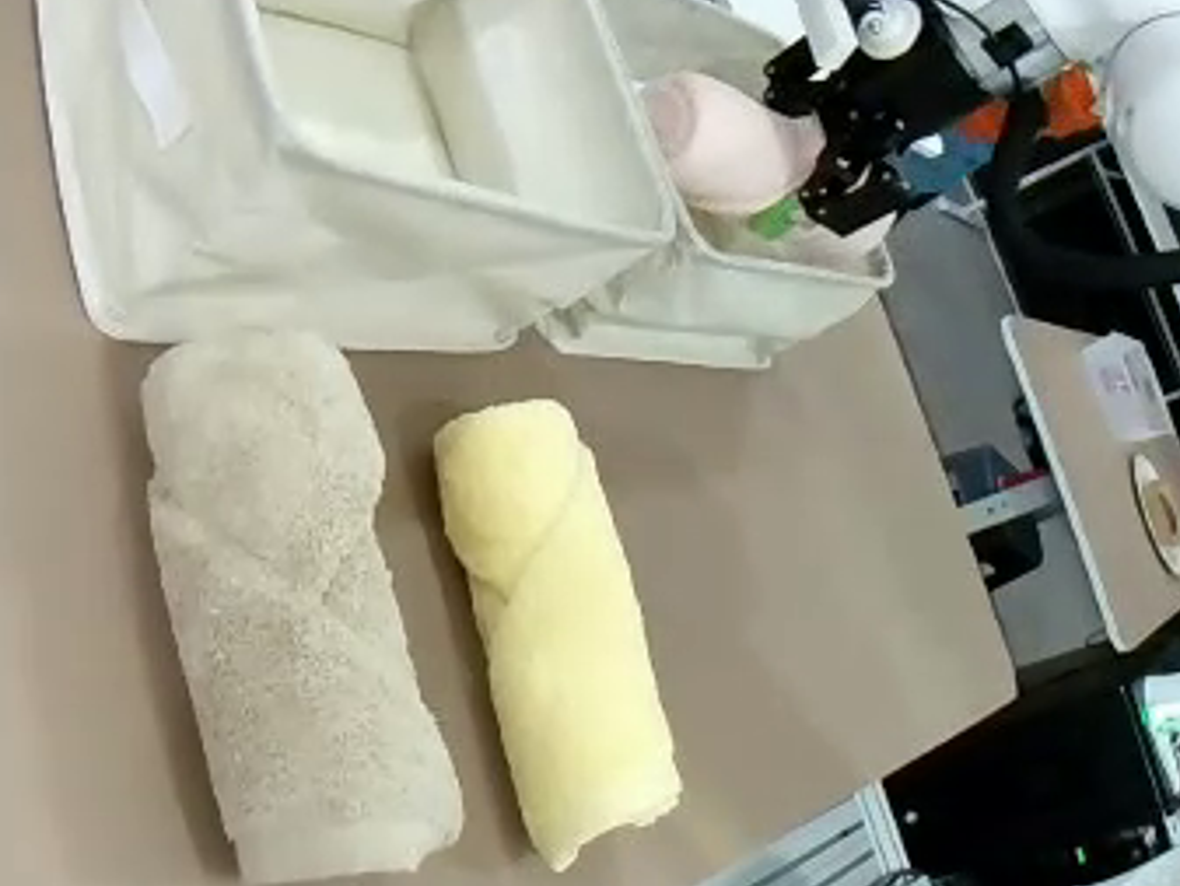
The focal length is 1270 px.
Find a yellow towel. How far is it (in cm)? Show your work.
Pixel: (561, 628)
Edges: (498, 407), (612, 830)
Apparent size = sqrt((612 - 498)^2 + (830 - 407)^2) = 438 px
Physical size: about 20.5 cm
Distance from the camera = focal length * physical size / apparent size = 1270 * 20.5 / 438 = 59.4 cm
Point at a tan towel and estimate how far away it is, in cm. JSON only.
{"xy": [292, 604], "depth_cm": 42.8}
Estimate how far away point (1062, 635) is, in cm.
294.9
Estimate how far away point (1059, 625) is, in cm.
295.3
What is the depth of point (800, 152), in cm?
76.8
